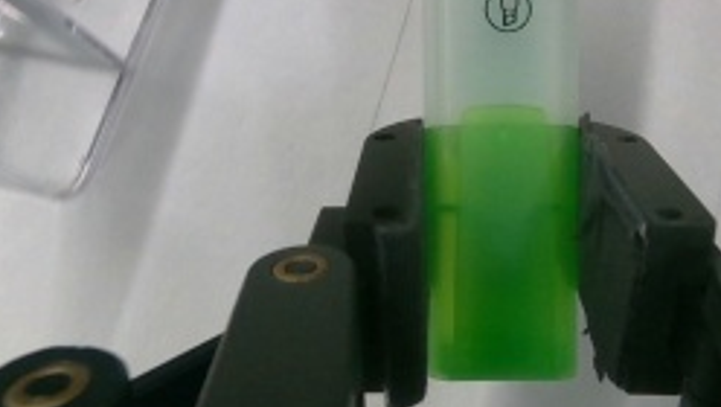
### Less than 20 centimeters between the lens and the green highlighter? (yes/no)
yes

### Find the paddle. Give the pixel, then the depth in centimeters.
paddle not visible

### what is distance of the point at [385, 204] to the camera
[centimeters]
8.4

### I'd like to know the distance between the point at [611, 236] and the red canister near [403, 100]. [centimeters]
not in view

